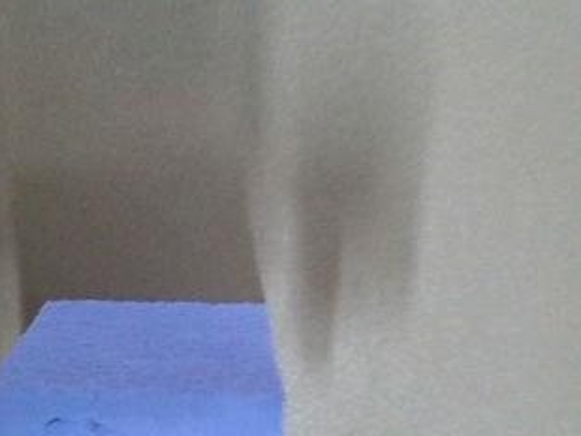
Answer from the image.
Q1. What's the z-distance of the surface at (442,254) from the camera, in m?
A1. 0.198 metres or so.

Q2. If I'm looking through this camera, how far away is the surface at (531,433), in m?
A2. About 0.211 metres.

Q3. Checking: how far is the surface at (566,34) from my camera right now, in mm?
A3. That's 190 millimetres.

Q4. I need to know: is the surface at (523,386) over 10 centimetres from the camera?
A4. yes

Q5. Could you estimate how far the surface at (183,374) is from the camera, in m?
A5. I'd say 0.141 metres.

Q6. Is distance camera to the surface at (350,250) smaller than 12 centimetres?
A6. no

